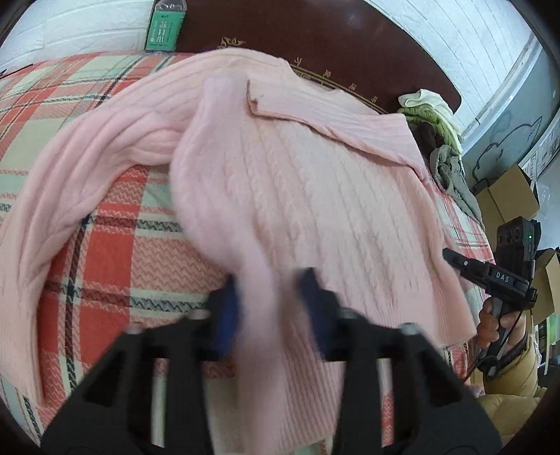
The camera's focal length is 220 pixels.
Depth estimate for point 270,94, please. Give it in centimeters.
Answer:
19.8 cm.
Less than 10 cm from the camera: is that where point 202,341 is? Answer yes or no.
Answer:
Yes
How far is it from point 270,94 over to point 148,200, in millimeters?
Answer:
Roughly 160 mm.
